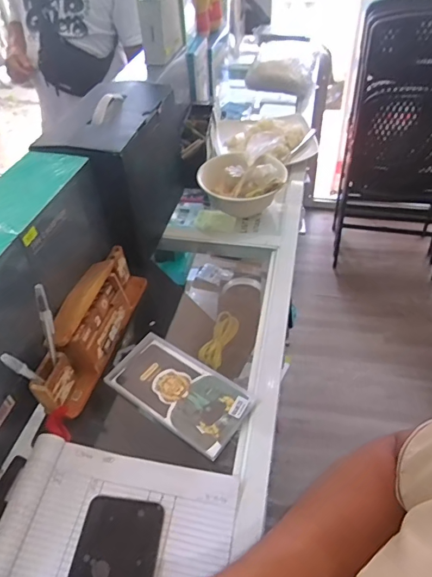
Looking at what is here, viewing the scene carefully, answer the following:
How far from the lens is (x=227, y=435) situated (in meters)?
0.487

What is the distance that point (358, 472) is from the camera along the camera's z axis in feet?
1.268

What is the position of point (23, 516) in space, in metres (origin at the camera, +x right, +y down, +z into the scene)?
(-0.191, 0.226, 0.430)

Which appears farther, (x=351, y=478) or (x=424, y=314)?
(x=424, y=314)

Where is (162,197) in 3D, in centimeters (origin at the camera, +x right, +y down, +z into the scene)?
(-8.9, -15.1, 71.0)

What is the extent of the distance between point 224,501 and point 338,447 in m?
1.200

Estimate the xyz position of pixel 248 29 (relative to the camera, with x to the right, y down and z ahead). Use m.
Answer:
(0.106, -0.843, 1.390)

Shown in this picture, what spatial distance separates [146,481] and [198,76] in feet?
2.531

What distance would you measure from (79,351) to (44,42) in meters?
1.240

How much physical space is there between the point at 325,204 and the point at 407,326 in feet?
3.033

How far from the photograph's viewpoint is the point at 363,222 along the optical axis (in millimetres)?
2211

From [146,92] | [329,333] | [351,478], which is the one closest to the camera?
[351,478]

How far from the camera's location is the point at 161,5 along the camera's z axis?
2.263 feet

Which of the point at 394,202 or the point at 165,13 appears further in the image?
the point at 394,202

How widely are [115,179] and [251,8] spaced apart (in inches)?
43.80

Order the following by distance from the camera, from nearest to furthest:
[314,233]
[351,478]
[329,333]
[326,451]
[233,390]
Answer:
[351,478]
[233,390]
[326,451]
[329,333]
[314,233]

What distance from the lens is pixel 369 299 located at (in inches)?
82.06

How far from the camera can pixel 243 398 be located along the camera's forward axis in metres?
0.512

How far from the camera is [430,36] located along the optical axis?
5.474 ft

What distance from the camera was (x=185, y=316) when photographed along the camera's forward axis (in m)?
0.855

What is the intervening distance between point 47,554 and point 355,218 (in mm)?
2082

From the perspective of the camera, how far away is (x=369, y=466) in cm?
38.9

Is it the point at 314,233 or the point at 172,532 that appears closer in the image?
the point at 172,532
